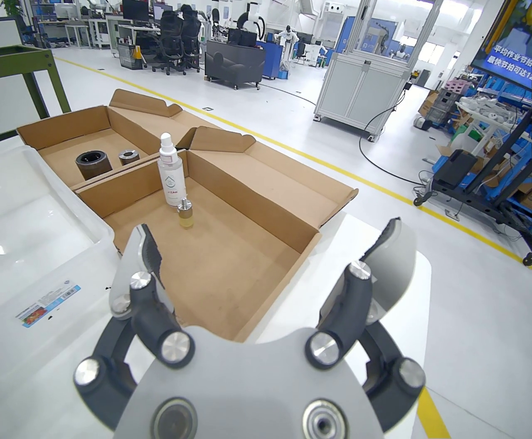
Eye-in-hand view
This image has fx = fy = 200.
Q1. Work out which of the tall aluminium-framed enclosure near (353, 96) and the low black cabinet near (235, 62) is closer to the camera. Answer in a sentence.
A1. Depth-wise, of the tall aluminium-framed enclosure near (353, 96) and the low black cabinet near (235, 62), the nearer is the tall aluminium-framed enclosure.

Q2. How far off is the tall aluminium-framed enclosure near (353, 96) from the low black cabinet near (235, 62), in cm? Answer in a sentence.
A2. A string stretched from the low black cabinet near (235, 62) to the tall aluminium-framed enclosure near (353, 96) would measure 195cm.

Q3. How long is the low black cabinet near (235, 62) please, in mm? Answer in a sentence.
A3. End to end, the low black cabinet near (235, 62) spans about 1053mm.

